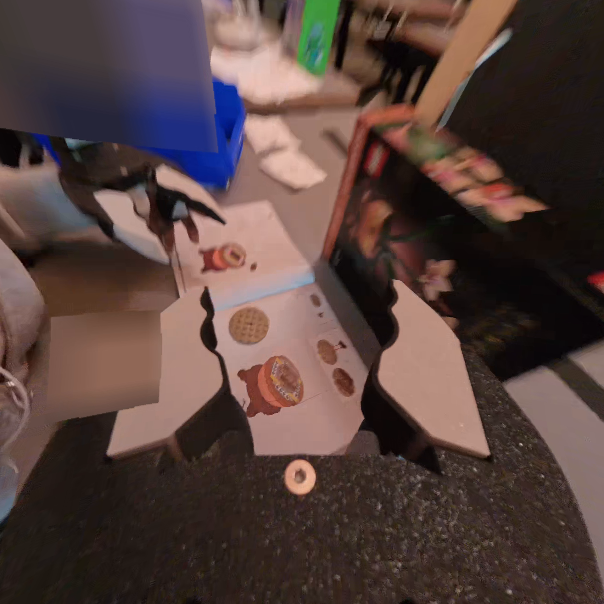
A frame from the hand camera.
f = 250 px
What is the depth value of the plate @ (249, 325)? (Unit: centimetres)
31.6
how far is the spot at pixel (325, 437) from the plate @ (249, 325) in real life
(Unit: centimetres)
15.3
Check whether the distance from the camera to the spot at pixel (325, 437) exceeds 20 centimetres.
Yes.
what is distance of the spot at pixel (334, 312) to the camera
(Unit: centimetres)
34.3
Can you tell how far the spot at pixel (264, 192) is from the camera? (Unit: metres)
0.472
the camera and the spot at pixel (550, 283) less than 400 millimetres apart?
Yes.
